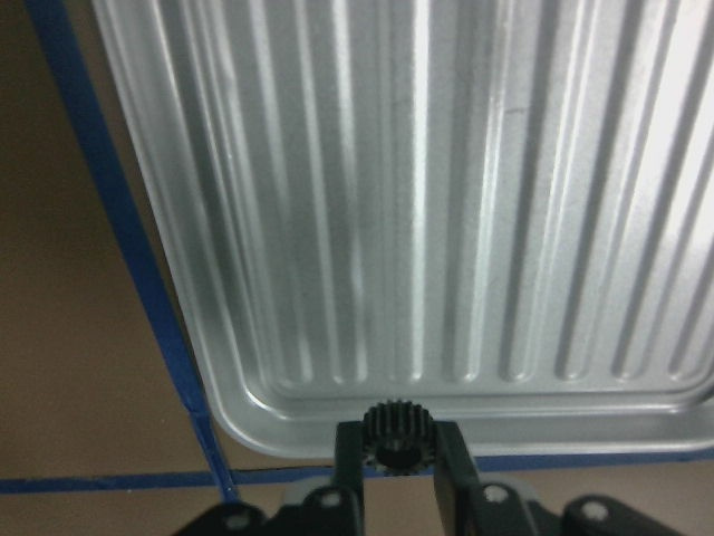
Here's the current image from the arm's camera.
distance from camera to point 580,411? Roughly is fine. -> In this image, the depth of point 580,411 is roughly 0.20 m.
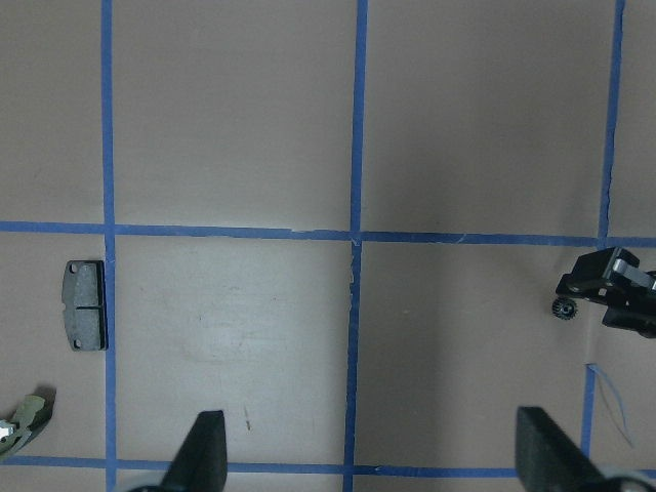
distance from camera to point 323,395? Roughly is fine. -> In this image, the depth of point 323,395 is roughly 0.48 m.
